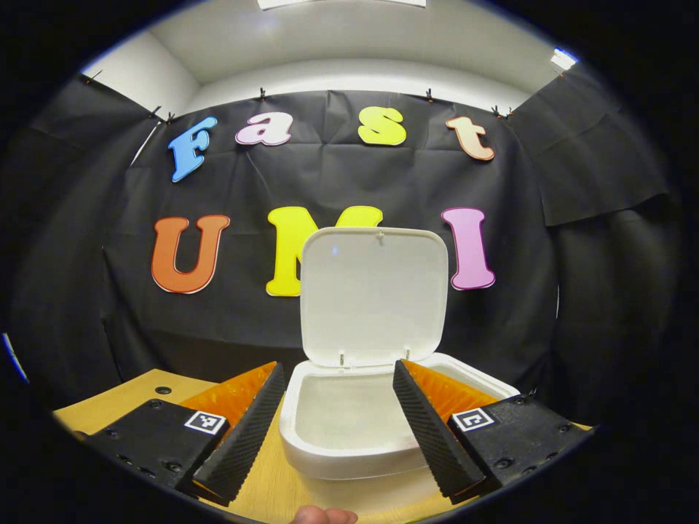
what is distance of the spot at x=259, y=247 to the camera
Measure in centimetres. 63.0 centimeters
Estimate the distance between the camera and the spot at x=466, y=164. Measure in centimetres. 72.6 centimeters
Less than 50 centimeters between the lens and the spot at x=404, y=151? Return a boolean. False
